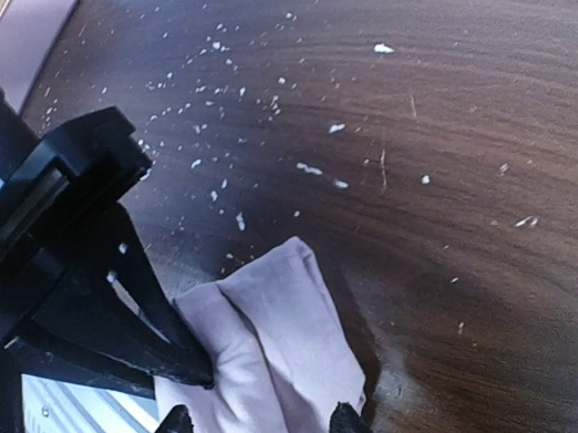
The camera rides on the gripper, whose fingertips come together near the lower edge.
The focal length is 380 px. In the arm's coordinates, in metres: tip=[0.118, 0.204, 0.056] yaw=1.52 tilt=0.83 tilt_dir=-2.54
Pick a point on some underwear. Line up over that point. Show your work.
Underwear: pixel (284, 340)
Spot straight below the gripper: (329, 389)
Gap right in the picture ~ -0.018 m
Gap up in the picture ~ 0.019 m
Picture right, in the arm's axes = (cos(yaw), sin(yaw)) = (cos(1.52), sin(1.52)) = (0.051, 0.999)
Picture up, in the arm's axes = (-sin(yaw), cos(yaw)) = (-0.999, 0.051)
Move = gap right * picture right + gap up * picture up = -0.018 * (0.051, 0.999) + 0.019 * (-0.999, 0.051) = (-0.020, -0.017) m
New position = tip + move = (0.118, 0.204) + (-0.020, -0.017) = (0.098, 0.187) m
Distance to move = sqrt((-0.020)**2 + (-0.017)**2) = 0.026 m
Lined up before moving (within 0.02 m)? 0.026 >= 0.02, so no
